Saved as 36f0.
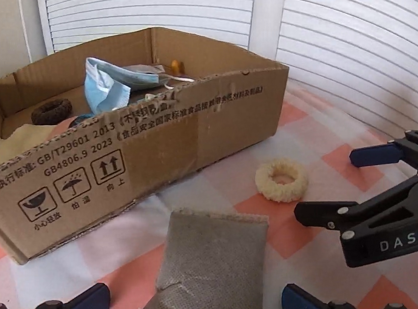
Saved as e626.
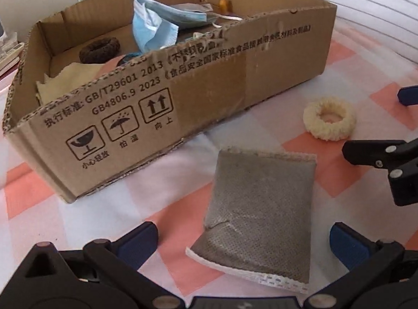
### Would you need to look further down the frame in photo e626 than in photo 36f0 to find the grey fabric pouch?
No.

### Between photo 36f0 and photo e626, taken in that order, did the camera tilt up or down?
Down.

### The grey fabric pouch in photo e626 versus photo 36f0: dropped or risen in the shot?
Risen.

